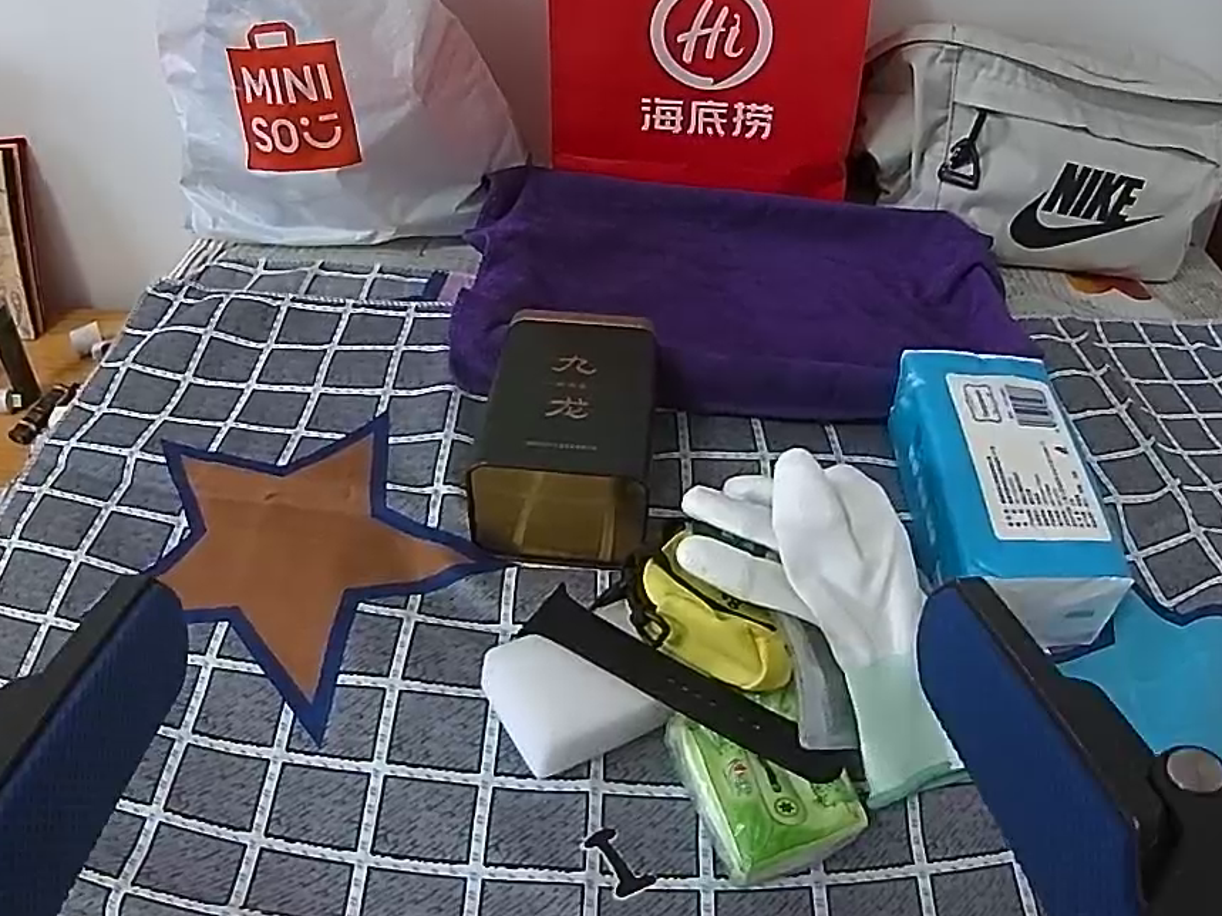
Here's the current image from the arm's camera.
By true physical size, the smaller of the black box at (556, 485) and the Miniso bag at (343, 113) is the black box.
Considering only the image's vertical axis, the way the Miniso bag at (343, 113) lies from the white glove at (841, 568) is up.
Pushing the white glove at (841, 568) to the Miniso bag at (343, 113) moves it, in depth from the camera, farther
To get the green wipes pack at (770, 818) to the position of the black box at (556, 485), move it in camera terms 3.0 inches to the left, 4.2 inches up and 3.9 inches forward.
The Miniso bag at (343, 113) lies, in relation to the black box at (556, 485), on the left side of it in the image.
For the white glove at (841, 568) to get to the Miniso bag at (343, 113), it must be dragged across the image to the left.
